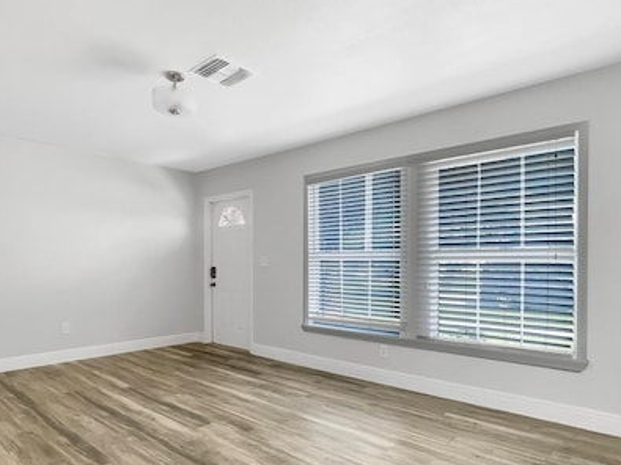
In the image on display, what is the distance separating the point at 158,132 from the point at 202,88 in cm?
127

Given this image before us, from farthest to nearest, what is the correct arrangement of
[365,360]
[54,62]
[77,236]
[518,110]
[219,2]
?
[77,236], [365,360], [518,110], [54,62], [219,2]

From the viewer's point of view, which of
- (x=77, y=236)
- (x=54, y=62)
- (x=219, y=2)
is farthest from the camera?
(x=77, y=236)

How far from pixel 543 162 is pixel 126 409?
3701 millimetres

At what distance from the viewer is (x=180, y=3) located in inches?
87.9

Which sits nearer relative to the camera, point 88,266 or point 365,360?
point 365,360

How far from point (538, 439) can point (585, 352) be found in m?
0.69

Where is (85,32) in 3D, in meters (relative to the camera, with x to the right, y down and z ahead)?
(-1.29, -1.13, 2.47)

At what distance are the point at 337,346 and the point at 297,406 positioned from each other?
1.14m

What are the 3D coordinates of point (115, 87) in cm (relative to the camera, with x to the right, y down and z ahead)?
(-148, -107, 321)

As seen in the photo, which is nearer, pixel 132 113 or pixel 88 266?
pixel 132 113

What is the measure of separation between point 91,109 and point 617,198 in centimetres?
408

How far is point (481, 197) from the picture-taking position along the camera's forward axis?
345 cm

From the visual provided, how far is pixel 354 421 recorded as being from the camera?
2.89 meters

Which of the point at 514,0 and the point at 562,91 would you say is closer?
the point at 514,0

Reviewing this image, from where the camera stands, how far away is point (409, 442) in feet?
8.39

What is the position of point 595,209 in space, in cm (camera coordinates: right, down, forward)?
(192, -13, 291)

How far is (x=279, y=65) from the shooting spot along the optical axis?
2916 mm

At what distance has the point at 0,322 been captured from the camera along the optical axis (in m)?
4.16

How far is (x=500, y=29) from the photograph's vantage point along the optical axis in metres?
2.52

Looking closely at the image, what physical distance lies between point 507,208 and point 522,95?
0.84 metres

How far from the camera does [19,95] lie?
333cm

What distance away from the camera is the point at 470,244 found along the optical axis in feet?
11.3
